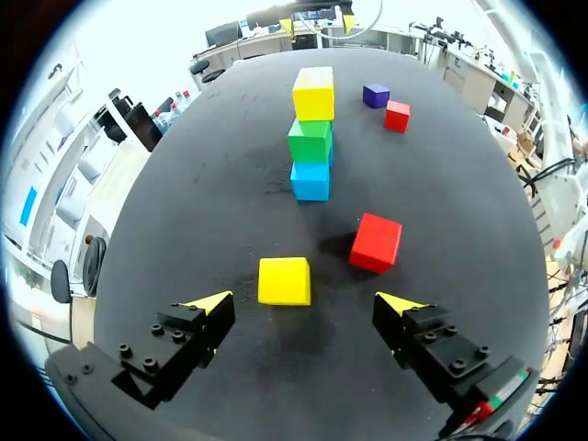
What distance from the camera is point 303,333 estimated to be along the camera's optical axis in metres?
0.128

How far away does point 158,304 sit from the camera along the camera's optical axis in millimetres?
147

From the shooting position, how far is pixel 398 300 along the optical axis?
0.285 feet

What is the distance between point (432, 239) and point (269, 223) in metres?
0.149

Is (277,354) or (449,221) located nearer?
(277,354)

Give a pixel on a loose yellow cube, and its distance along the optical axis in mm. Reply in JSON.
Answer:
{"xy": [283, 280], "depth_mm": 120}

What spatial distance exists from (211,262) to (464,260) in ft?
0.771

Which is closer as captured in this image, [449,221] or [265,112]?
[449,221]

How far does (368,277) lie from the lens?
14.1cm

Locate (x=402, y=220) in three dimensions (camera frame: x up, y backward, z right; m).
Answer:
(0.004, -0.158, 0.090)

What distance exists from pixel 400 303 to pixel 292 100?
32.4 cm

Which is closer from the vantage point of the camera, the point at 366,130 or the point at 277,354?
the point at 277,354

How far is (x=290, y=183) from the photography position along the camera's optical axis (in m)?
0.193

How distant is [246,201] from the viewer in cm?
18.9

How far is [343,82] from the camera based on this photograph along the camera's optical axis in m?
0.300

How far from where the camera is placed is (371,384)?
100mm

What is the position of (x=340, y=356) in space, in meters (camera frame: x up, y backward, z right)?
(-0.096, -0.115, 0.027)

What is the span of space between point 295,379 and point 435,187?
22.1 cm
